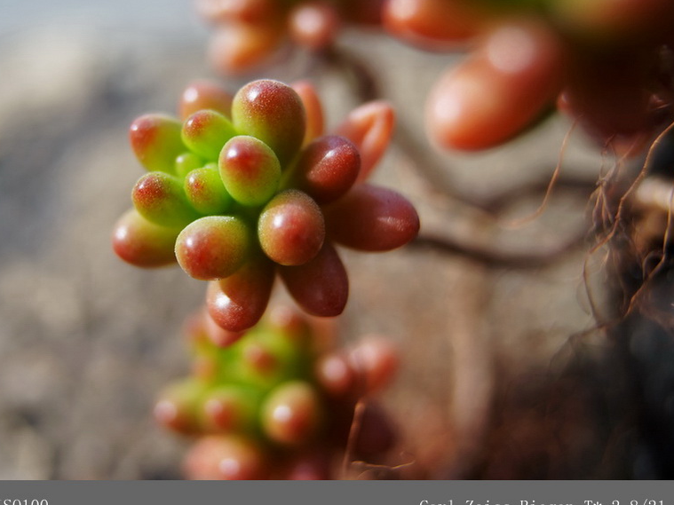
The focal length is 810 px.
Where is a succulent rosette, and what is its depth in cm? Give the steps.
Position in the image: (260, 197)
Edge pixels: (131, 194), (407, 200)
Span in pixels = √((407 - 131)² + (200 - 194)²) = 276 px
Physical span ≈ 2.8 cm
Depth = focal length × physical span / span in pixels = 810 × 2.8 / 276 = 8.2 cm
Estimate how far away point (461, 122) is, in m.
0.073
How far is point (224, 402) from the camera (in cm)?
11.2
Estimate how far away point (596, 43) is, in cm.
7.1
